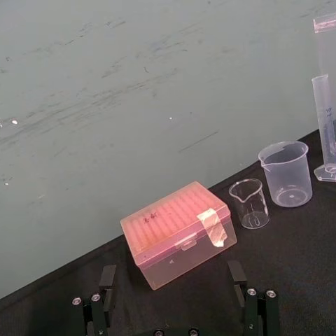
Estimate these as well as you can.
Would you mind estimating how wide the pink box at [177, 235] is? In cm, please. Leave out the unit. 12.0
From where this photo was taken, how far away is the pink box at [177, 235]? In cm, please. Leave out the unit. 31.2
